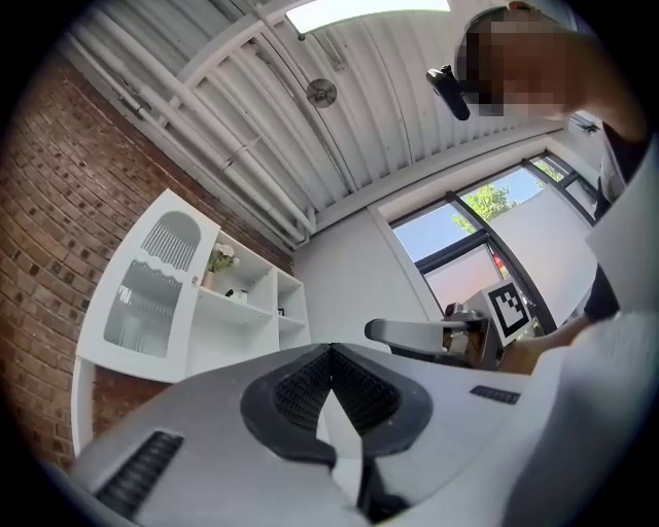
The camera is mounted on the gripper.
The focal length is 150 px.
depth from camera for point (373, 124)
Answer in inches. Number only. 47.9
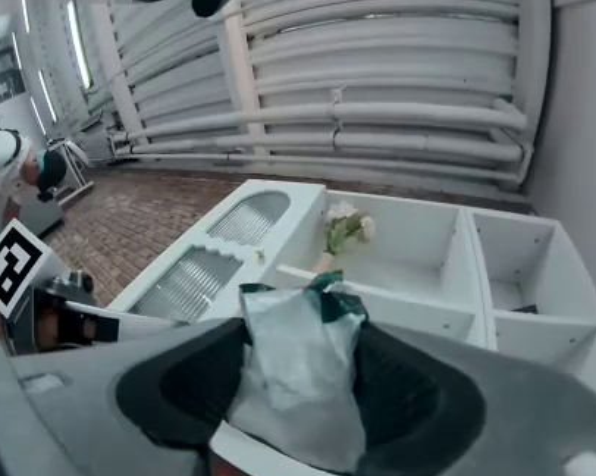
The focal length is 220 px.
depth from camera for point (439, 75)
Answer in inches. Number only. 39.5
